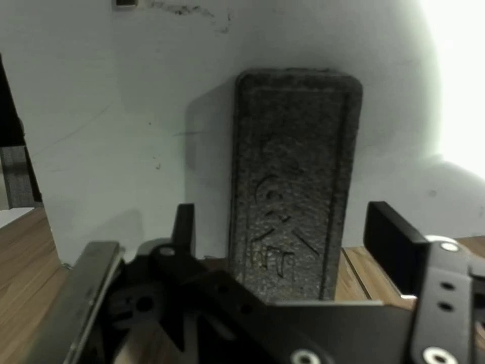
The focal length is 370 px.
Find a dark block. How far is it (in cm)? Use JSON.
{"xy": [291, 187], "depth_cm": 17.5}
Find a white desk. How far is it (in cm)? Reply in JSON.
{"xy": [122, 167], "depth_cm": 19.5}
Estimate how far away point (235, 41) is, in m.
0.172
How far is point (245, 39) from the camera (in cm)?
17.2
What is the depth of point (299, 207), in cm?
17.7
